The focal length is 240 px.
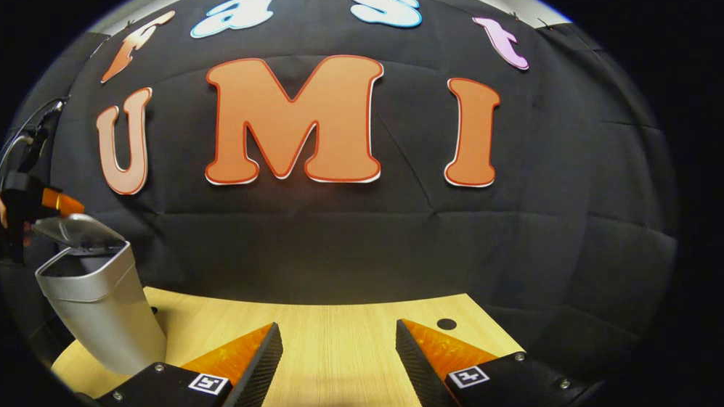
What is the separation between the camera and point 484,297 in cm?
69.9

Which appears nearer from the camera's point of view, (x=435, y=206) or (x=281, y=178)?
(x=281, y=178)

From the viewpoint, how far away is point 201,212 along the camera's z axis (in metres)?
0.454

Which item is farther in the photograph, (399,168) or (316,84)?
(399,168)

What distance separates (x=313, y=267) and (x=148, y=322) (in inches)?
16.86

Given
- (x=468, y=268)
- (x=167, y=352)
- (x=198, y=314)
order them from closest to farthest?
1. (x=167, y=352)
2. (x=198, y=314)
3. (x=468, y=268)

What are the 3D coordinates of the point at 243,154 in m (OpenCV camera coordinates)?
(-0.241, -0.121, 0.431)

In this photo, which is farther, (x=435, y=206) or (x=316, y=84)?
(x=435, y=206)

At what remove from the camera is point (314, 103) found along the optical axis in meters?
0.426

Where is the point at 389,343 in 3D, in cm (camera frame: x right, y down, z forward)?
(8.1, 37.9, 46.7)

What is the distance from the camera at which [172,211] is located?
17.29 inches

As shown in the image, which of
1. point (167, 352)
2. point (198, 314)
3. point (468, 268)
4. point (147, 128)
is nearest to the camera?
point (167, 352)

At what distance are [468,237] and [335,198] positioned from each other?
0.387 m

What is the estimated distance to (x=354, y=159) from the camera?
0.475 m

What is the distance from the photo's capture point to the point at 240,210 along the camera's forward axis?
47.0 centimetres

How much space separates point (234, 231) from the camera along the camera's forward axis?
1.585 feet

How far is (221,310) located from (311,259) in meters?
0.344

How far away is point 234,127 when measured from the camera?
1.347 feet

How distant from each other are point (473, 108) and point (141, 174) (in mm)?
851

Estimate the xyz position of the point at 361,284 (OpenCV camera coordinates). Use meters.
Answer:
(0.003, 0.246, 0.590)

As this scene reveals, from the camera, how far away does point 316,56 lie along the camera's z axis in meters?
0.405

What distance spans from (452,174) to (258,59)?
0.536m

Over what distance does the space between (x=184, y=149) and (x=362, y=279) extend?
1.913 feet
